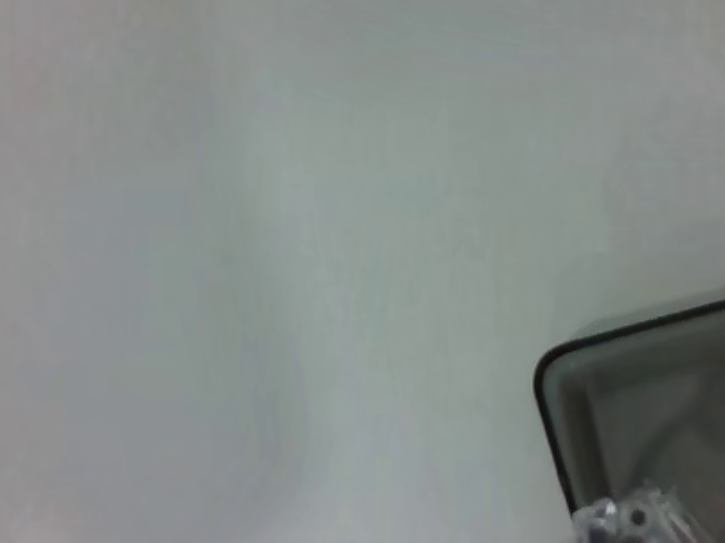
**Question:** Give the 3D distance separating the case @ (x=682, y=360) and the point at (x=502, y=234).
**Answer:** about 4.6 cm

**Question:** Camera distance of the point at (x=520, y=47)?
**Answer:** about 23.3 cm

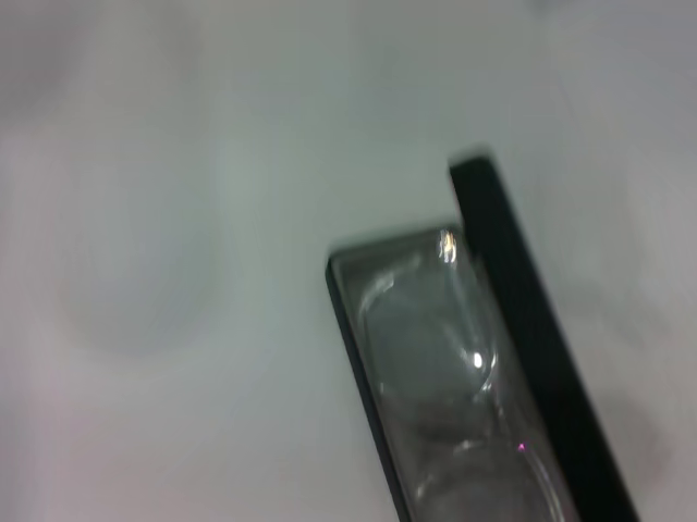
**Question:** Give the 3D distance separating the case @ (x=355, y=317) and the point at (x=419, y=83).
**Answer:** about 12.9 cm

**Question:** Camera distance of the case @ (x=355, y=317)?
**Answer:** about 27.0 cm

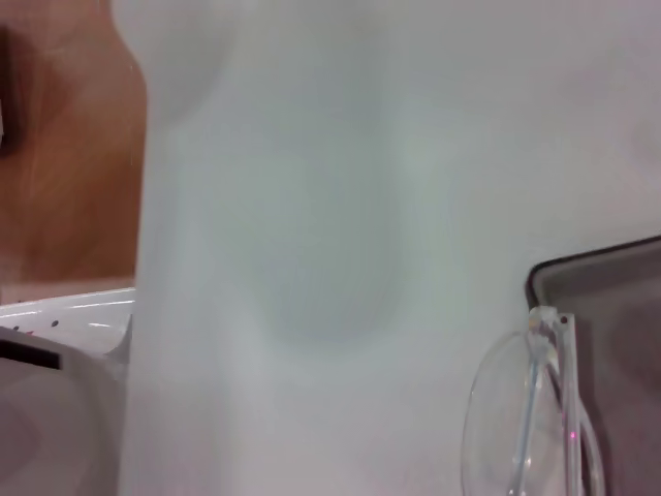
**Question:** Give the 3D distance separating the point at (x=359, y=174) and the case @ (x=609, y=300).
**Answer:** about 11.6 cm

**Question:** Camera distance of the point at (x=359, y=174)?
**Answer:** about 28.1 cm

